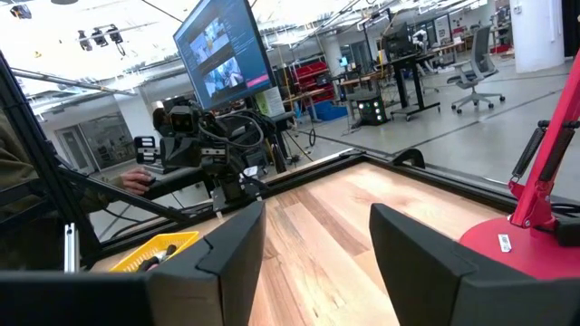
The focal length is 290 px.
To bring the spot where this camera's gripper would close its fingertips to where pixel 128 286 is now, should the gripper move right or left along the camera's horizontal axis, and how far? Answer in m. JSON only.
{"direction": "left", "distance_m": 0.030}

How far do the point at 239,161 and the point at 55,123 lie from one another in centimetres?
570.5

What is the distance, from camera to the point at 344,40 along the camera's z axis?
5.50m

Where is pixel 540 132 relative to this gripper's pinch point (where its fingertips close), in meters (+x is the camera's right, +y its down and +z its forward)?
(0.249, -0.052, 0.193)

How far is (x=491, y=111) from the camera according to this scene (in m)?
4.09

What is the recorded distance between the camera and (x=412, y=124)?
4.61 metres

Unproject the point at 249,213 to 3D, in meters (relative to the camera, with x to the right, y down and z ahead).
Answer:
(-0.013, 0.015, 0.093)

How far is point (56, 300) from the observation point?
0.04 m

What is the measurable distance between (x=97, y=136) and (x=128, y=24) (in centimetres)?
197.1

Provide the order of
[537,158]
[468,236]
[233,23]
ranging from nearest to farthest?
[537,158] < [468,236] < [233,23]

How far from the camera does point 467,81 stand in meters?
4.40

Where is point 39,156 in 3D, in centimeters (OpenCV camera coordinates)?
(-54.2, -1.9, 62.7)

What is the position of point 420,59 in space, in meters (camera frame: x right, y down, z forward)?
(2.152, -1.760, 4.861)

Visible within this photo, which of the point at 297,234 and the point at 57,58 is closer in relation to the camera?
the point at 297,234

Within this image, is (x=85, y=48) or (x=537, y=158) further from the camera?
(x=85, y=48)

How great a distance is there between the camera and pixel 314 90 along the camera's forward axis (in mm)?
5581

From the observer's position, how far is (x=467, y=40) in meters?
5.04

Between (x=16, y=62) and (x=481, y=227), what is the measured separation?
252.54 inches

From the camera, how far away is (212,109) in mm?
1503

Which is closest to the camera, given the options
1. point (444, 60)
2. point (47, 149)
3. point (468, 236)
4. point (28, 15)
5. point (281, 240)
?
point (468, 236)

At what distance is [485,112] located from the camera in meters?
4.12

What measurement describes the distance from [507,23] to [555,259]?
654.3 centimetres

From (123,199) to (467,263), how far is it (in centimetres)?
76.0

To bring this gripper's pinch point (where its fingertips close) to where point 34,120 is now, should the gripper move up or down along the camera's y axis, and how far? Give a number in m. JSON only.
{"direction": "up", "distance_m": 0.114}

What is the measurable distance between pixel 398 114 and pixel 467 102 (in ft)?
3.65

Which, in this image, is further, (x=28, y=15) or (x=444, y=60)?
(x=444, y=60)

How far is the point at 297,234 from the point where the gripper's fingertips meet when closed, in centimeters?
44.4
